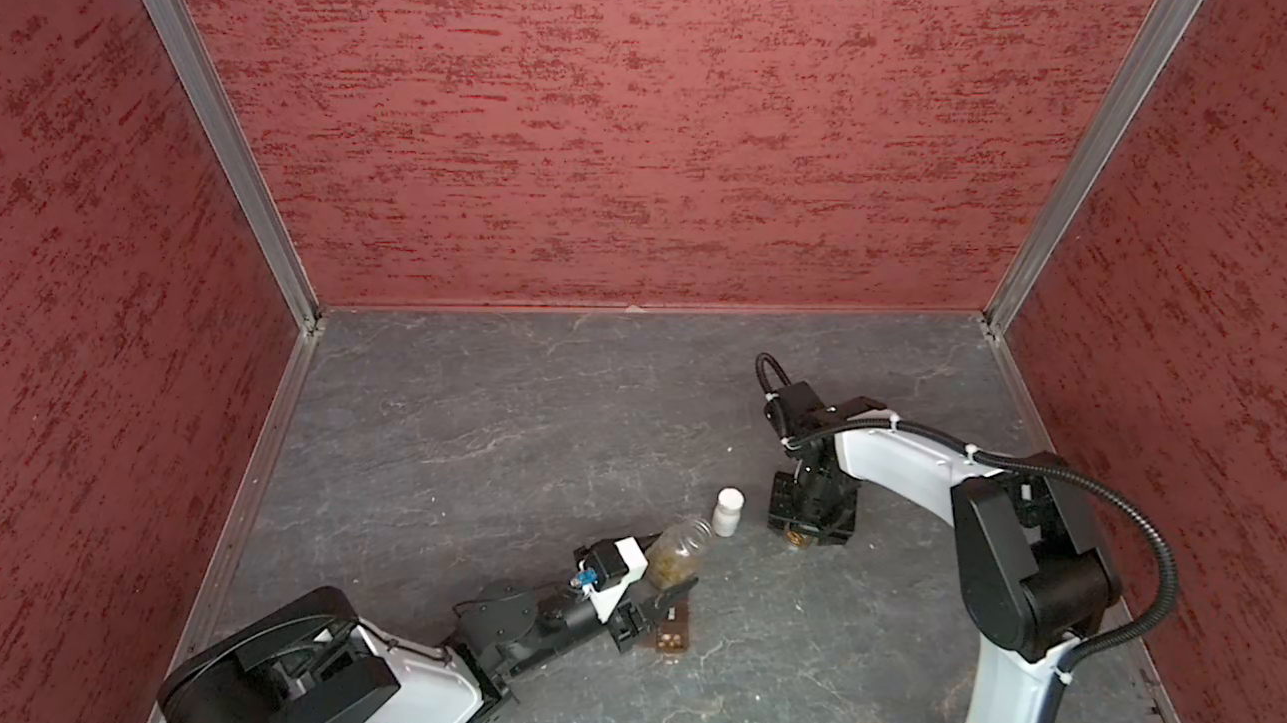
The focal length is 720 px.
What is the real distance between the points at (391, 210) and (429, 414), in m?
0.320
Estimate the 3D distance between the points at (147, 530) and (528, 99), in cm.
71.7
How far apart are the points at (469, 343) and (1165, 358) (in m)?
0.975
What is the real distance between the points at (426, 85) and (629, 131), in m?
0.274
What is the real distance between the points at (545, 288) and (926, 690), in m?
0.818
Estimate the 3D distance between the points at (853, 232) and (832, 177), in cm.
11.9
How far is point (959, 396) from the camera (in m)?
1.133
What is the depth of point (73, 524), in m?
0.748
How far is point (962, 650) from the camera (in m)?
0.886
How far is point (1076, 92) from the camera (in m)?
0.963
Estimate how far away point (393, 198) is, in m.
1.100
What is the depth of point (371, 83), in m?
0.954
